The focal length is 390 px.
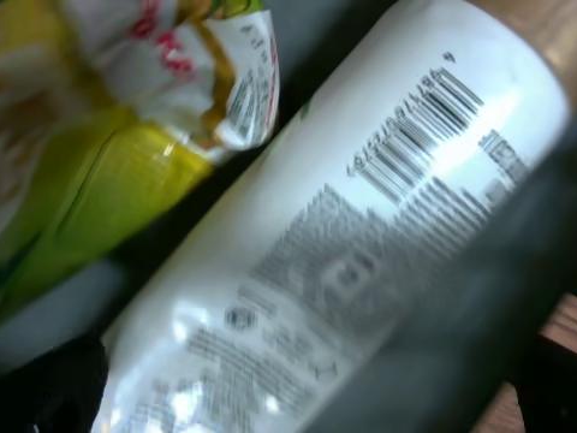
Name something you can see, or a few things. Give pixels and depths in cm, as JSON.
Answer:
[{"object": "barcode", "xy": [417, 138], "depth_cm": 8.3}]

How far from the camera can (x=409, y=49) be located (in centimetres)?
8.5

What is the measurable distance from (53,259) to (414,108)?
0.292ft

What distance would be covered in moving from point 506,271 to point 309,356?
8.7 centimetres

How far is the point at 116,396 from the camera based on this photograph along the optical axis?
0.093 meters

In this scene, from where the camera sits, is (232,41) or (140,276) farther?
(140,276)

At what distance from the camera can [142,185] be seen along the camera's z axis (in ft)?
0.304

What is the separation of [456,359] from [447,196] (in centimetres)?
8.6

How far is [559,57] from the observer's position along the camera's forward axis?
0.085m

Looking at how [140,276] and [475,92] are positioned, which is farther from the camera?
[140,276]

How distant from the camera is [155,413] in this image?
92 millimetres

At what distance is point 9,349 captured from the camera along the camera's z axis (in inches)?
4.89

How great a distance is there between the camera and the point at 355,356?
95mm

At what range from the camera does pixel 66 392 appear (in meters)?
0.083

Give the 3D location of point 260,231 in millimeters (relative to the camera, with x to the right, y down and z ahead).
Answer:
(-6, 3, 89)

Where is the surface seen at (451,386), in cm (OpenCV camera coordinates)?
(6.2, 6.4, 14.4)

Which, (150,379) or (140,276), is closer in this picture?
(150,379)

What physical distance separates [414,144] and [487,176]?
19 millimetres
